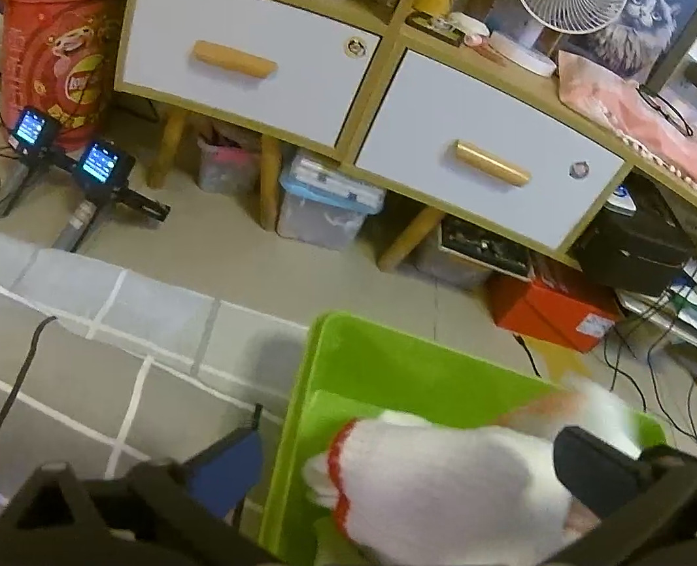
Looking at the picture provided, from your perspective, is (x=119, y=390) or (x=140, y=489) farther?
(x=119, y=390)

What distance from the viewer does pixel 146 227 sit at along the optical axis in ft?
2.58

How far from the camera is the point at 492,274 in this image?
0.95 meters

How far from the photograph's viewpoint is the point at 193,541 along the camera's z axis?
0.07 meters

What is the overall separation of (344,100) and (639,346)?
851mm

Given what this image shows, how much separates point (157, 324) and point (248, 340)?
0.06m

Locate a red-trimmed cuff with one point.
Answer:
(344,477)

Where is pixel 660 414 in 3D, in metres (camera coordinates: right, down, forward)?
(0.679, 0.282, 0.884)

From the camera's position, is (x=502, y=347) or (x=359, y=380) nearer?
(x=359, y=380)

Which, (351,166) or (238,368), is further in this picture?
(351,166)

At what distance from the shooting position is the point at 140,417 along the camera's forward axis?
0.24 m

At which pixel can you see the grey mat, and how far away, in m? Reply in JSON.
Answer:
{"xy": [11, 328], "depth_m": 0.244}

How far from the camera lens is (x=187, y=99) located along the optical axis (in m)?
0.69

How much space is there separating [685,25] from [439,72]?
0.57 metres

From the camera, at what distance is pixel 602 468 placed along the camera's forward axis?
101mm

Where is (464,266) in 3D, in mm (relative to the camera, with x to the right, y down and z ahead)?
(218, -31, 903)

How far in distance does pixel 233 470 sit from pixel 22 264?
10.30 inches

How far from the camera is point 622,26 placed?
73.4 cm

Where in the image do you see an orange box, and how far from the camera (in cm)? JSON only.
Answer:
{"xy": [554, 307], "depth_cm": 85.3}

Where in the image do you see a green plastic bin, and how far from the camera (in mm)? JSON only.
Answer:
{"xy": [397, 366], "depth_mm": 280}

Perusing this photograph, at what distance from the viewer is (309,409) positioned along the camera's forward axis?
11.25 inches
